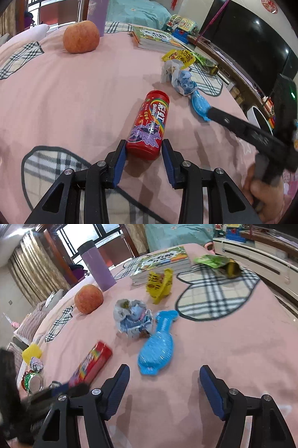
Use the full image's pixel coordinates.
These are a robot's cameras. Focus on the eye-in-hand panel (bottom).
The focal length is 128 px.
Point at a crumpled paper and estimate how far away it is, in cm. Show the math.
Pixel: (132, 319)
Opposite edges: (131, 337), (134, 300)
Apparent size = sqrt((134 - 131)**2 + (337 - 300)**2) = 37 px
True size ~ 5.1 cm
Distance from the camera = focal length * true size / apparent size = 128 * 5.1 / 37 = 17.6 cm
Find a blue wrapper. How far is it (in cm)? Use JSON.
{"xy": [157, 350], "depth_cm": 14.6}
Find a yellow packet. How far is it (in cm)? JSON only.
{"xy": [160, 284], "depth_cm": 20.7}
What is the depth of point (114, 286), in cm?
39.2
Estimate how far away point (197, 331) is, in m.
0.162
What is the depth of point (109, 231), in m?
2.498
